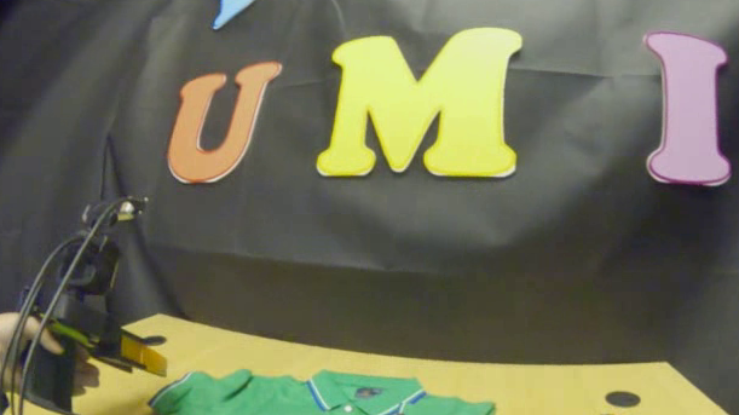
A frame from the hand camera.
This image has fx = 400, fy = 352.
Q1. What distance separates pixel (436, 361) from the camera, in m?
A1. Pixel (436, 361) sits about 0.613 m away.

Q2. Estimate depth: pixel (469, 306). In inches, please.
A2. The camera is 23.3 in from pixel (469, 306).

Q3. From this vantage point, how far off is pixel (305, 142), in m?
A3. Pixel (305, 142) sits about 0.721 m away.

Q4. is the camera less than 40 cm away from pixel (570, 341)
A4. no

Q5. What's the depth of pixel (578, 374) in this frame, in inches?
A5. Depth: 19.6 in.

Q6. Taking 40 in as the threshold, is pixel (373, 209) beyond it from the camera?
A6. no

